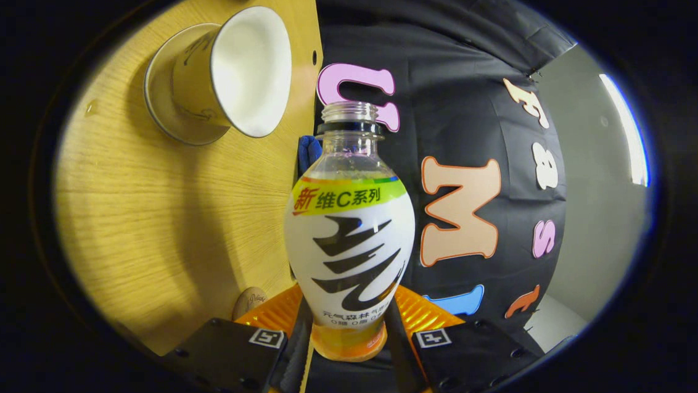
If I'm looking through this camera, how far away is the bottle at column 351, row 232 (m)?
Approximately 0.073 m.
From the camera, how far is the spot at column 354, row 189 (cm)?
Approximately 7.6 cm.
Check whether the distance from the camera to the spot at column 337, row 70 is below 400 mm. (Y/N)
N.
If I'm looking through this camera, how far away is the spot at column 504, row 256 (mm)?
Approximately 617 mm.
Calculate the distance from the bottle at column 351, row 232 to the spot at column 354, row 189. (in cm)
Approximately 1.9 cm.
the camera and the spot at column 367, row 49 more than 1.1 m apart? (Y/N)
N.
